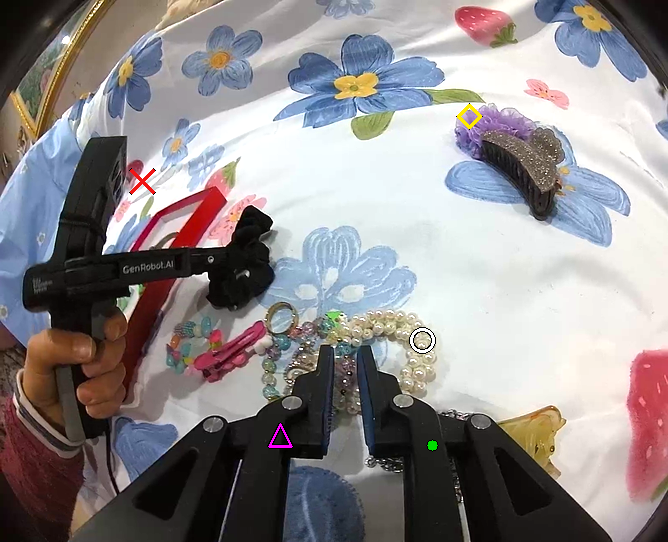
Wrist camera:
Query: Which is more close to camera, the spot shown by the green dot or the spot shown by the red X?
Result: the spot shown by the green dot
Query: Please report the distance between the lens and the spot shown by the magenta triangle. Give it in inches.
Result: 2.4 in
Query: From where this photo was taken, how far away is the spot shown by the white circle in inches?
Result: 4.8 in
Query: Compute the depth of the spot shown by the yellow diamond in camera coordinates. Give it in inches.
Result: 7.2 in
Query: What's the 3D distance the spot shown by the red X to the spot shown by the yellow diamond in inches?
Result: 28.9 in
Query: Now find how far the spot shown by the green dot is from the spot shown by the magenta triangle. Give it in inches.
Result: 1.7 in
